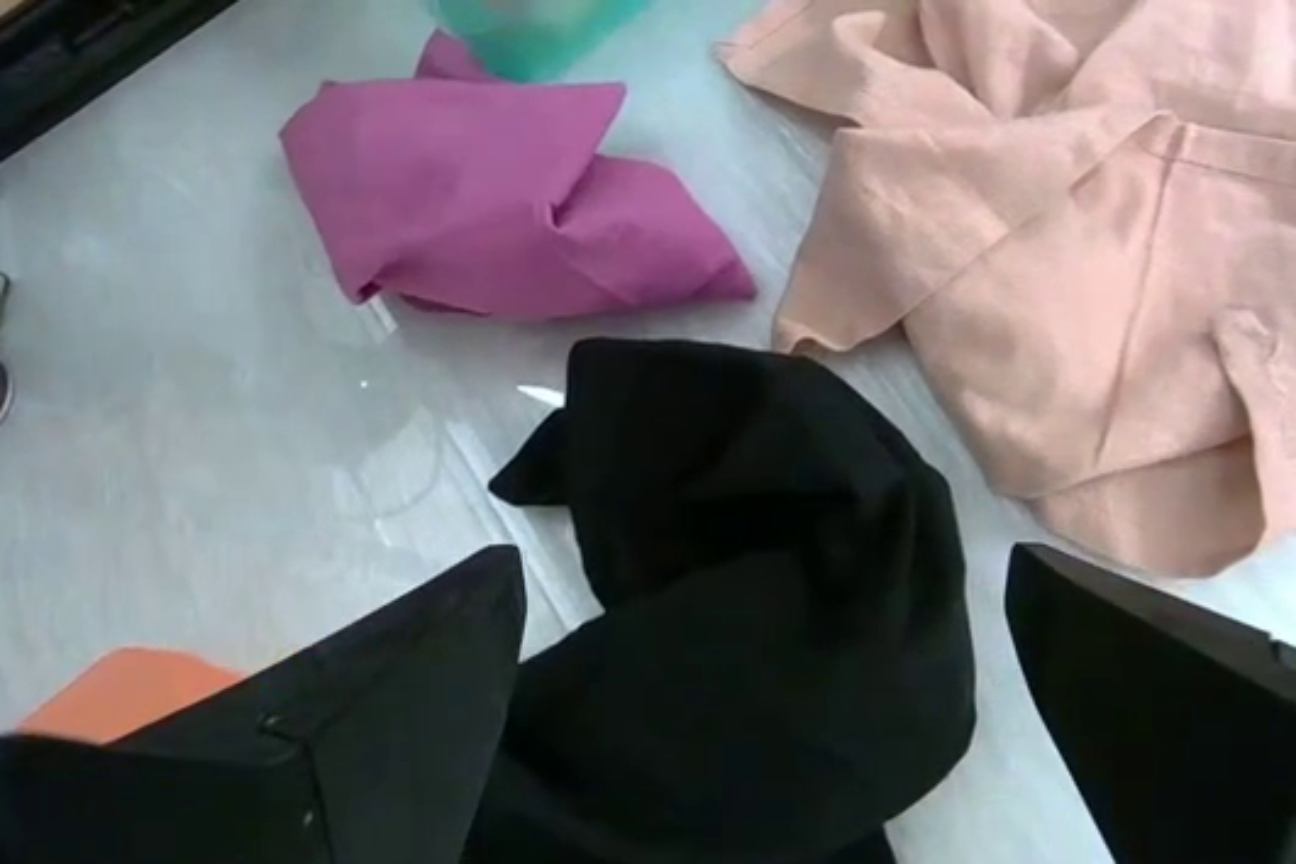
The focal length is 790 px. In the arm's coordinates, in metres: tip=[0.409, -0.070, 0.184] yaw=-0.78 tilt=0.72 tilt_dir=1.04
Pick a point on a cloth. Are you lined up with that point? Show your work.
Cloth: at (755, 586)
Where the gripper would land, going straight down: (823, 652)
Gap right in the image ≈ -0.020 m
Gap up in the image ≈ 0.020 m
Image right, in the arm's axes = (cos(yaw), sin(yaw)) = (cos(-0.78), sin(-0.78)) = (0.711, -0.703)
Image up, in the arm's axes = (-sin(yaw), cos(yaw)) = (0.703, 0.711)
Move = gap right × image right + gap up × image up = -0.020 × (0.711, -0.703) + 0.020 × (0.703, 0.711) = (0.000, 0.028) m
Target = tip + move = (0.409, -0.070) + (0.000, 0.028) = (0.409, -0.042) m
Length of the move = √(0.000² + 0.028²) = 0.028 m
Lined up (within 0.02 m)? 0.028 ≥ 0.02, so no
